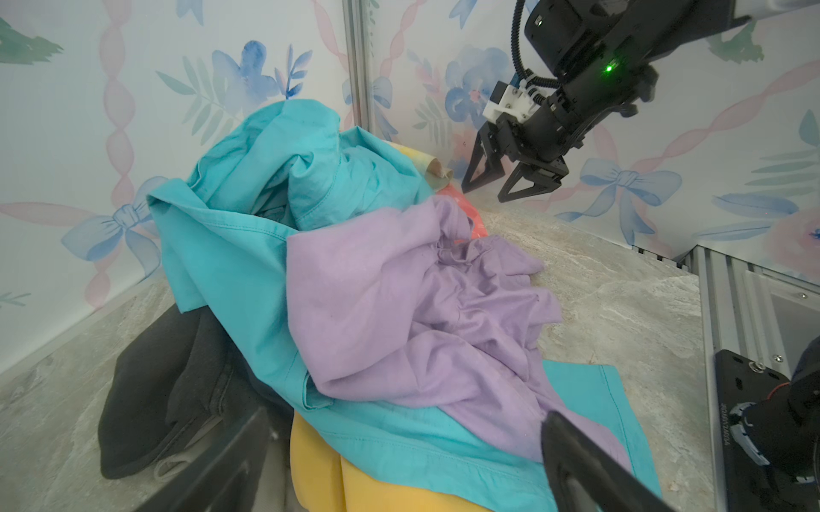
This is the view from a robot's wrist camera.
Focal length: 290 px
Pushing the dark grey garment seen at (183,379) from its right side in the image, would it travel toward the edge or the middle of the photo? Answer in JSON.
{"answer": "the edge"}
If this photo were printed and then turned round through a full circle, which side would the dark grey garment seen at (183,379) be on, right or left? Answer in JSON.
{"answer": "left"}
